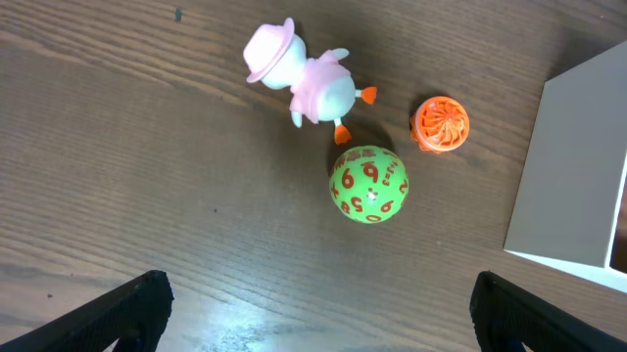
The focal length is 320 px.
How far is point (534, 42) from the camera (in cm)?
34.3
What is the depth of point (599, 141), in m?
0.26
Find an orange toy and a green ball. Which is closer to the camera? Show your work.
Orange toy: pixel (441, 123), depth ≈ 29.5 cm
Green ball: pixel (368, 182), depth ≈ 24.3 cm
Compare the depths: 24.3 < 29.5
Closer to the camera: green ball
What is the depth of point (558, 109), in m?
0.31
